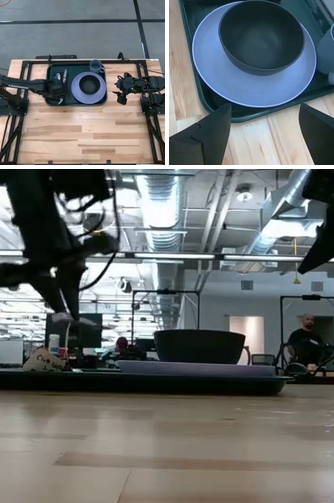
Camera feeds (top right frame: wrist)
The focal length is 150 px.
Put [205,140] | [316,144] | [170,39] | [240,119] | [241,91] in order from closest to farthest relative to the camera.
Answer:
1. [205,140]
2. [316,144]
3. [240,119]
4. [241,91]
5. [170,39]

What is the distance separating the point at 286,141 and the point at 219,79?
0.560 ft

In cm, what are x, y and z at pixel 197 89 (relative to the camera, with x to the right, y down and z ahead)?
(-10.0, 1.3, 28.3)

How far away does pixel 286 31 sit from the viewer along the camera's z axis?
0.298 meters

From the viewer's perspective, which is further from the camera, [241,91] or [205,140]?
[241,91]

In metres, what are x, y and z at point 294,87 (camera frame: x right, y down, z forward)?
(0.083, 0.010, 0.299)

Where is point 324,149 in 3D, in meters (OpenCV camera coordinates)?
(0.036, 0.033, 0.075)

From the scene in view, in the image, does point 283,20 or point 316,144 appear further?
point 283,20

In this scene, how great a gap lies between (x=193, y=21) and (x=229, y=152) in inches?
11.49

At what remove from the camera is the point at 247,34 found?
1.031ft

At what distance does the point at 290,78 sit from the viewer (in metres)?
0.315

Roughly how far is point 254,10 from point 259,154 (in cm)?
26.5

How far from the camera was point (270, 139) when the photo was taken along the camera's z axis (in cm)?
27.4

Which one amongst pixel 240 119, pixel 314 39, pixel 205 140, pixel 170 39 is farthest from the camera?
pixel 314 39

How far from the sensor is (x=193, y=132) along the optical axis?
0.064 meters

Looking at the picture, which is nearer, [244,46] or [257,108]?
[257,108]

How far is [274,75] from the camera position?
1.034ft

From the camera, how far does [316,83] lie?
0.325 m

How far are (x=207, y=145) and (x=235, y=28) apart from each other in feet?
0.873

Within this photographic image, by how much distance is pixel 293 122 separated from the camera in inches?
11.49

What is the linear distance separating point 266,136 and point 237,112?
0.069 meters

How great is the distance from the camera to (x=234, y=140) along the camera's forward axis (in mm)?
263
